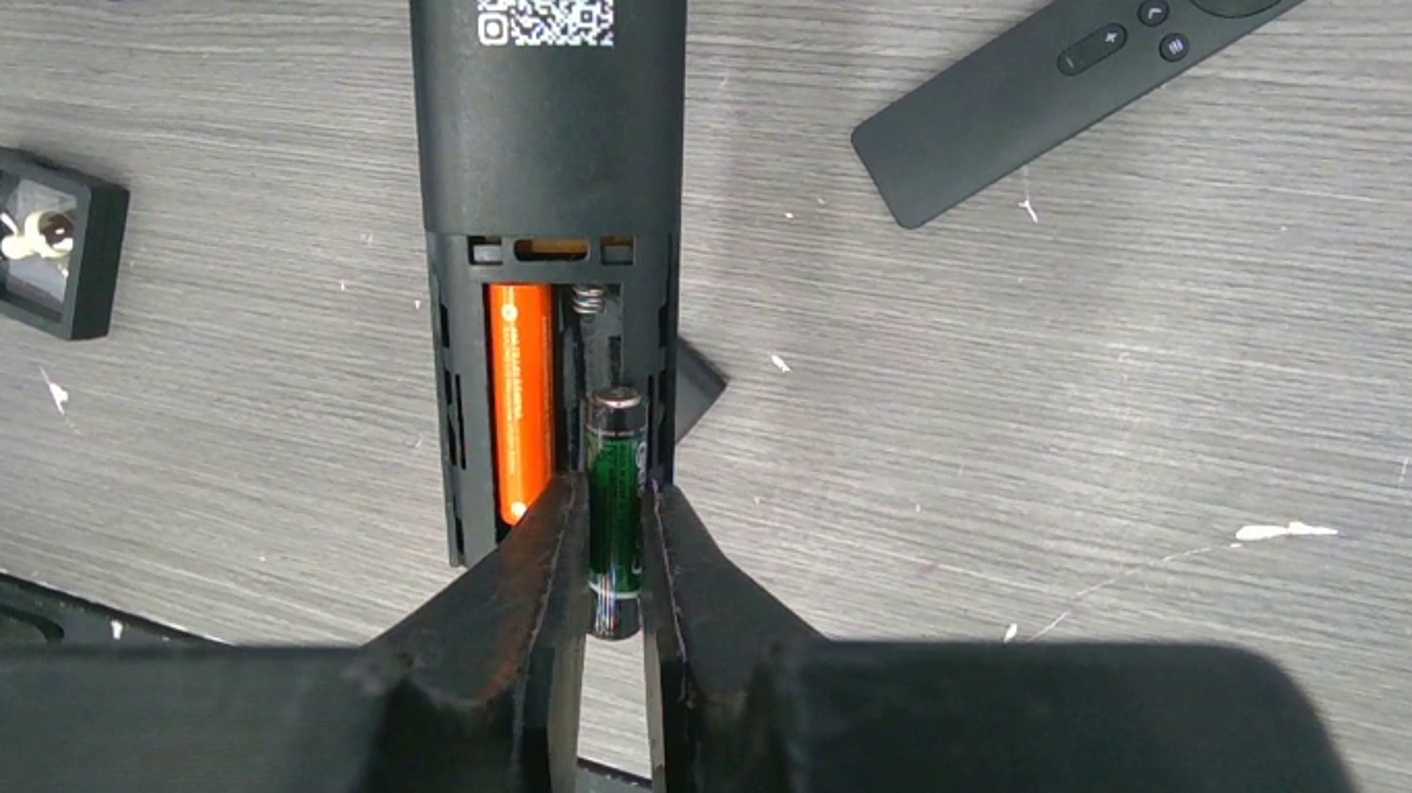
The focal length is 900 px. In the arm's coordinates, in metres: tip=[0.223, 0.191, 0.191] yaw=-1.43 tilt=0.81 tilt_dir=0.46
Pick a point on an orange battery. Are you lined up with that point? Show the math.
Orange battery: pixel (520, 303)
Spot straight below the gripper: (614, 495)
Error right in the image: about -0.011 m
Error up in the image: about 0.032 m
Image right, in the arm's axes = (cos(yaw), sin(yaw)) = (cos(-1.43), sin(-1.43)) = (0.140, -0.990)
Image up, in the arm's axes = (-sin(yaw), cos(yaw)) = (0.990, 0.140)
Move = error right * image right + error up * image up = -0.011 * (0.140, -0.990) + 0.032 * (0.990, 0.140) = (0.030, 0.015) m
Goal = tip + move = (0.223, 0.191) + (0.030, 0.015) = (0.253, 0.206) m
Length of the move = sqrt(0.030^2 + 0.015^2) = 0.034 m
Lined up (within 0.02 m)? 0.034 >= 0.02, so no
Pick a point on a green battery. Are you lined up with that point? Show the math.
Green battery: pixel (618, 421)
Spot straight below the gripper: (614, 495)
Error right in the image: about 0.005 m
Error up in the image: about 0.014 m
Image right, in the arm's axes = (cos(yaw), sin(yaw)) = (cos(-1.43), sin(-1.43)) = (0.140, -0.990)
Image up, in the arm's axes = (-sin(yaw), cos(yaw)) = (0.990, 0.140)
Move = error right * image right + error up * image up = 0.005 * (0.140, -0.990) + 0.014 * (0.990, 0.140) = (0.015, -0.003) m
Goal = tip + move = (0.223, 0.191) + (0.015, -0.003) = (0.238, 0.188) m
Length of the move = sqrt(0.015^2 + (-0.003)^2) = 0.015 m
Lined up (within 0.02 m)? 0.015 < 0.02, so yes
